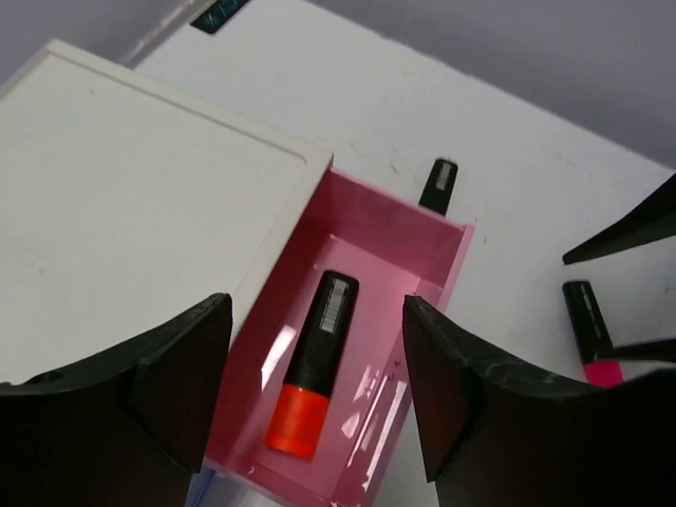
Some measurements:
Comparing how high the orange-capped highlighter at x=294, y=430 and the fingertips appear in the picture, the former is lower.
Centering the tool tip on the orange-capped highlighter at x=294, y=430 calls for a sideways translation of 1.3 cm left.
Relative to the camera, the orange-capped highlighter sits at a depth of 21.4 cm.
